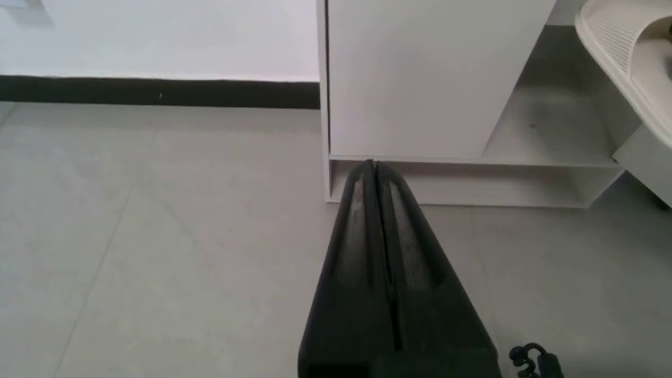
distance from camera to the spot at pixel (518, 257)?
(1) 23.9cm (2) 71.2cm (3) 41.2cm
2
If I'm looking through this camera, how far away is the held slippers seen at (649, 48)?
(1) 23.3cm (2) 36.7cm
2
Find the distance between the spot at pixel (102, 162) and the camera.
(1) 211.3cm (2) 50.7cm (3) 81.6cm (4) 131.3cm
3
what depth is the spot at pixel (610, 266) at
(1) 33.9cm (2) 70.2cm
2
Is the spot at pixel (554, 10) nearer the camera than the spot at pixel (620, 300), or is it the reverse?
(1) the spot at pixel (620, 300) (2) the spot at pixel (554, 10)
2
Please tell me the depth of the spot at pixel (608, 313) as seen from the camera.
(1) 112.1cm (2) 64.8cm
2
